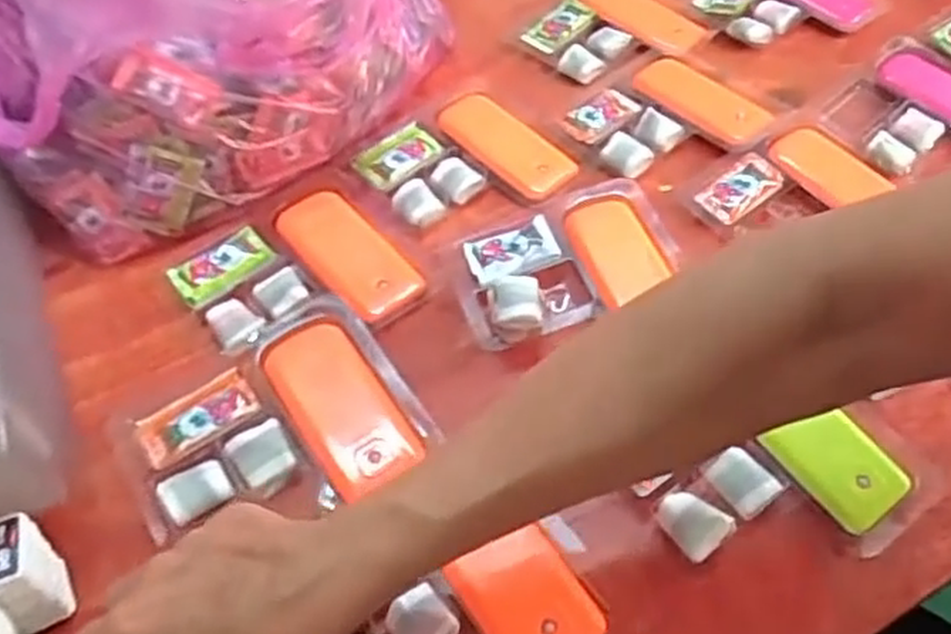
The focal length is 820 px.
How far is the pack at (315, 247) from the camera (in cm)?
47.7
